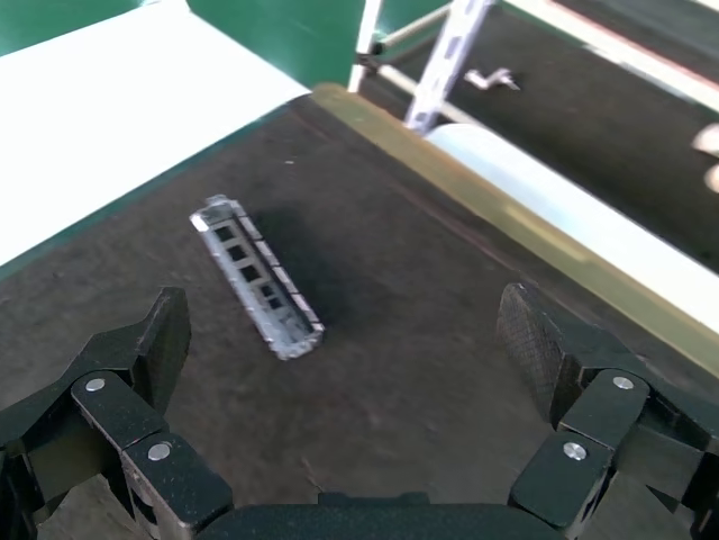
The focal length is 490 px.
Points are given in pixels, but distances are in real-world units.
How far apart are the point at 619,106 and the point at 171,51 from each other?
1.261 metres

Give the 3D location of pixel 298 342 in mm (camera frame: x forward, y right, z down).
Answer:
(311, -40, 46)

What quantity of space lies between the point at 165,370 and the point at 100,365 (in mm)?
22

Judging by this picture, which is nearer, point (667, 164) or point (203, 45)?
point (203, 45)

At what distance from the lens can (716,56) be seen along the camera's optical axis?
0.795 metres

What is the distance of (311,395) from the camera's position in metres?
0.305

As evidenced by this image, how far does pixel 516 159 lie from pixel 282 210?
294 millimetres

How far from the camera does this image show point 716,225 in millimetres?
1200

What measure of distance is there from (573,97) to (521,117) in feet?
0.701

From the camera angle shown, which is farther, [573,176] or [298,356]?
[573,176]

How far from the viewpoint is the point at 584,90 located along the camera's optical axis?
4.572ft

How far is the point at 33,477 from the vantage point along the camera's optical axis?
8.8 centimetres

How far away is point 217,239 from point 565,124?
118.7 centimetres

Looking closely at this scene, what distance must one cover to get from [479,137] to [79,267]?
0.426m

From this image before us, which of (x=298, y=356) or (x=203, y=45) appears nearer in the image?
(x=298, y=356)

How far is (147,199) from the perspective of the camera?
357 mm

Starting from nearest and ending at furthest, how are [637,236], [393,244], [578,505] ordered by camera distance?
[578,505] < [393,244] < [637,236]

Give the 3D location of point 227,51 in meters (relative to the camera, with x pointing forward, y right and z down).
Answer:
(0.589, -0.163, -0.269)

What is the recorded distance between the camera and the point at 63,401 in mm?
99

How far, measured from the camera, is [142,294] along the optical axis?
1.022 feet

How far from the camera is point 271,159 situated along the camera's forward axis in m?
0.410

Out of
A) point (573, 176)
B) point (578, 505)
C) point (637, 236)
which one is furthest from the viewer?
point (573, 176)

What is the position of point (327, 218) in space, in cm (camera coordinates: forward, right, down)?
(38.9, -2.6, -4.1)
